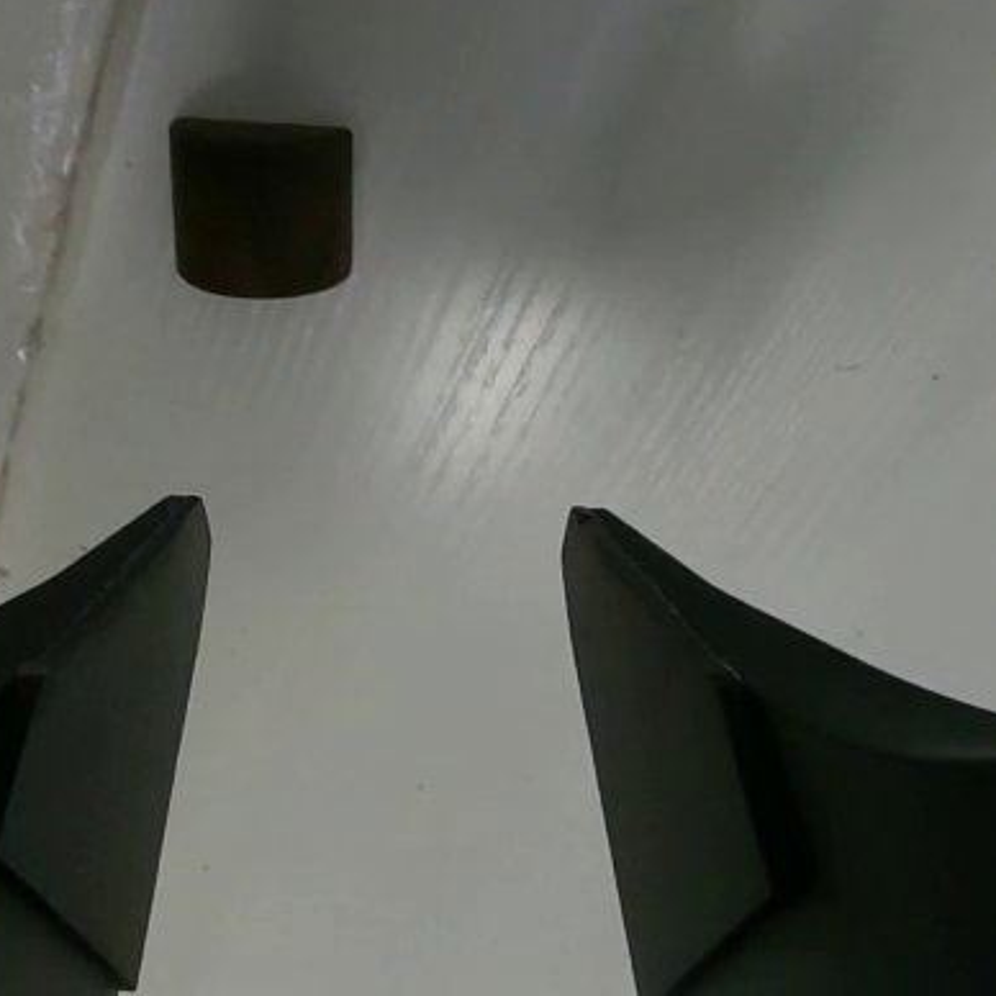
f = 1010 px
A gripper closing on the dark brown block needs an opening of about 1.3 inches.
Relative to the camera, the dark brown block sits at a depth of 7.0 inches.
